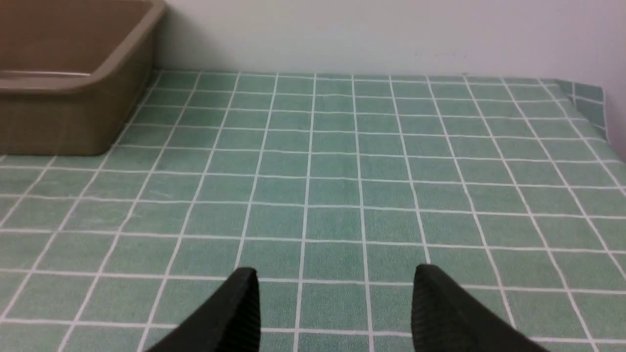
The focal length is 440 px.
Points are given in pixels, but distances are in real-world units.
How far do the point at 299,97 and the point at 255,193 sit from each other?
0.654ft

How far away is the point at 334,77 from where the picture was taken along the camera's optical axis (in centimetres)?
61.0

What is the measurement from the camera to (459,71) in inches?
22.56

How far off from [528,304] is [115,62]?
1.267 feet

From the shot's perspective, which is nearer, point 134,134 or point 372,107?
point 134,134

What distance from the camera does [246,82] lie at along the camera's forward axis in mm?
593

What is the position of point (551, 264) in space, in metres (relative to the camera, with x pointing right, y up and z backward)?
(0.177, -0.063, -0.345)

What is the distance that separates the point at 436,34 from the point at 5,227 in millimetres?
489

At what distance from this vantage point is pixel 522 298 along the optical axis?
1.044ft

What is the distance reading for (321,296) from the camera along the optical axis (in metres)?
0.315

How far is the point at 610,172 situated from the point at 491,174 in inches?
4.75

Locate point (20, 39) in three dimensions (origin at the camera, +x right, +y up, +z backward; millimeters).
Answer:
(-363, 174, -533)

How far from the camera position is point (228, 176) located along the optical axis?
1.396 feet

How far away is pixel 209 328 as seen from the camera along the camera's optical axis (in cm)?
8.5

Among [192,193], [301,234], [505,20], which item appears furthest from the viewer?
[505,20]

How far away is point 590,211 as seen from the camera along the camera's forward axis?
0.395 metres

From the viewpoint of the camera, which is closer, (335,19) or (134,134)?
(134,134)

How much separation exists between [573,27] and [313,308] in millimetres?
468

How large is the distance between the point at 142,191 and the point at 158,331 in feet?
0.510

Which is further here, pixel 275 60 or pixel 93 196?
pixel 275 60

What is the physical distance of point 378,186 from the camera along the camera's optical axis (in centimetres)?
41.9

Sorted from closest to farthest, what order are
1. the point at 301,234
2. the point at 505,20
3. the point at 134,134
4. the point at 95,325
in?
the point at 95,325 < the point at 301,234 < the point at 134,134 < the point at 505,20

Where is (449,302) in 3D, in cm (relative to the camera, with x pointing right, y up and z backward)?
(2.7, -2.5, -9.3)
